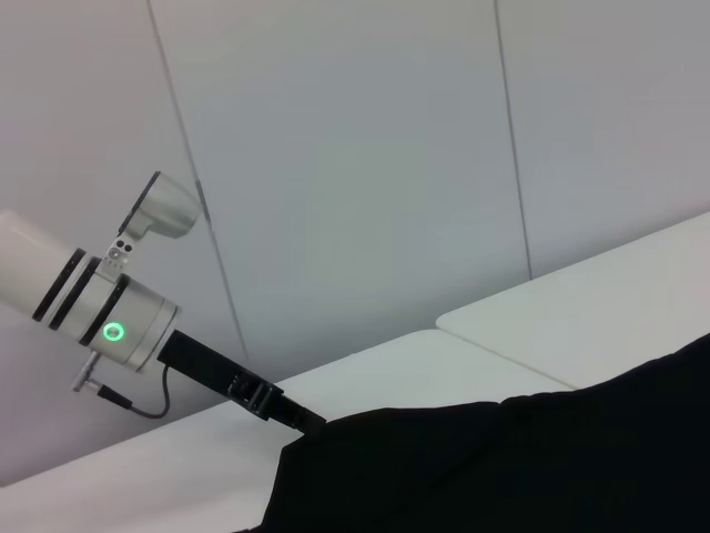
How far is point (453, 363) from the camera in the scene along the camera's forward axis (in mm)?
686

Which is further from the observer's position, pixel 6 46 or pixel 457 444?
pixel 6 46

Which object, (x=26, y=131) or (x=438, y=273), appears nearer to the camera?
(x=26, y=131)

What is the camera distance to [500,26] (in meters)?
0.821

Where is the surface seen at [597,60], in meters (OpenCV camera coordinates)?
(0.305, -0.270, 0.879)

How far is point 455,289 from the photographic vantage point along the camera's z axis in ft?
2.861

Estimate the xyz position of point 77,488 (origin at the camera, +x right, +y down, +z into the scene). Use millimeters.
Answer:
(-254, 196, 607)

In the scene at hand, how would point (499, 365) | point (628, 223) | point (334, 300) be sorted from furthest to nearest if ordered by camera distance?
point (628, 223) → point (334, 300) → point (499, 365)

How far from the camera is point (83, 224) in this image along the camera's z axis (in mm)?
696

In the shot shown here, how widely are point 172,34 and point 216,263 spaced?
0.242 meters

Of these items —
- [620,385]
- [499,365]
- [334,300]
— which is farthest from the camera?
[334,300]

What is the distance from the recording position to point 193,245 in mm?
740

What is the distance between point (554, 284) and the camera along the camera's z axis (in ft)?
2.752

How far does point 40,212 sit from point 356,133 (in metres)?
0.347

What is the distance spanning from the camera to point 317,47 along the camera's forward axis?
2.443ft

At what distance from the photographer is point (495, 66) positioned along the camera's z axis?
0.829 metres

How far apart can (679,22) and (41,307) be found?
34.11 inches

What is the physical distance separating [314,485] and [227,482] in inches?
3.63

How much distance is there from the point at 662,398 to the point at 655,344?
0.111m

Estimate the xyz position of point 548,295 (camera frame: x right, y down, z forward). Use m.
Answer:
(0.225, 0.032, 0.809)

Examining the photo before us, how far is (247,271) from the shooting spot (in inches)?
30.20

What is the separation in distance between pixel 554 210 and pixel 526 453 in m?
0.481
